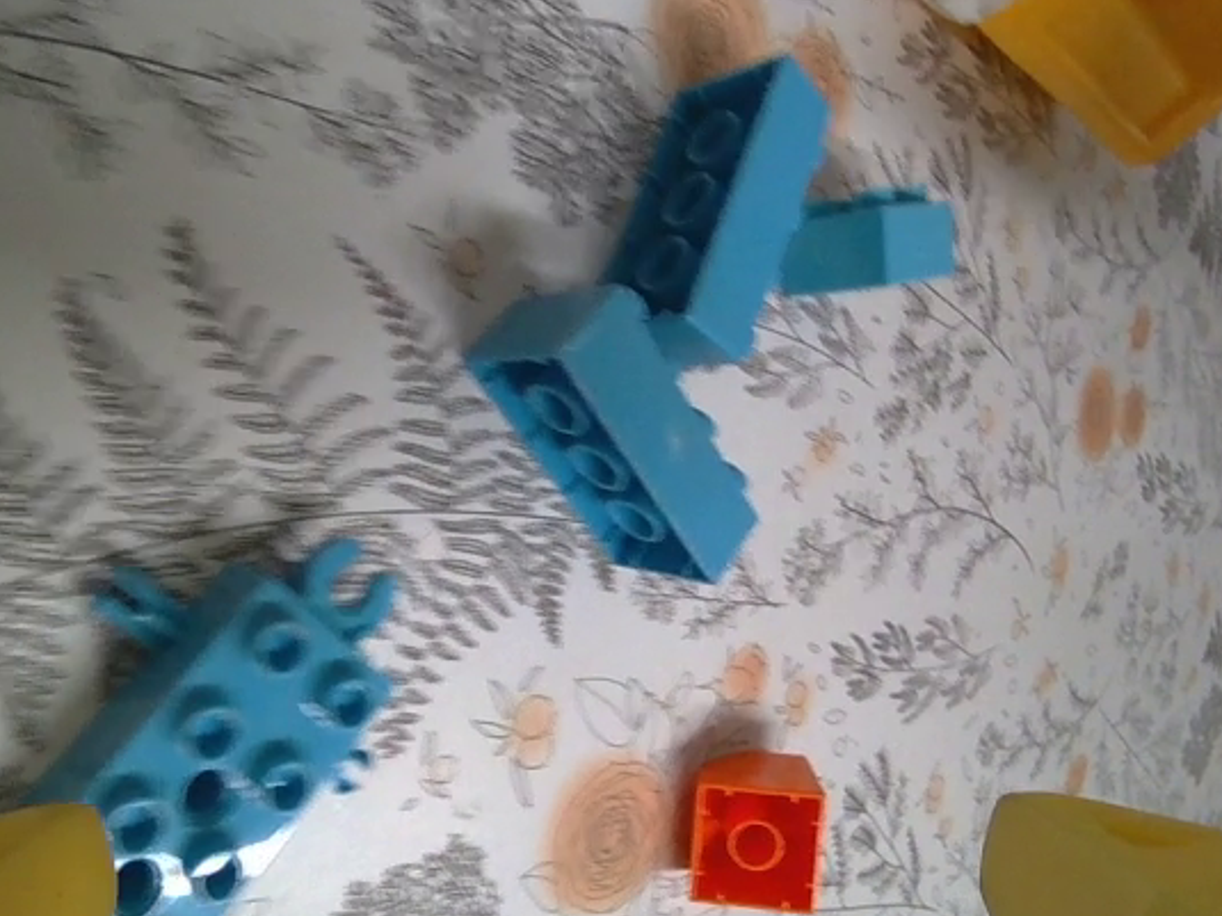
gripper opening for the loose orange lego seen at (752,832): 32 millimeters
estimated depth of the loose orange lego seen at (752,832): 224 millimeters
est. distance the blue lego seen at (227,761) to the loose orange lego seen at (752,832): 142 millimeters
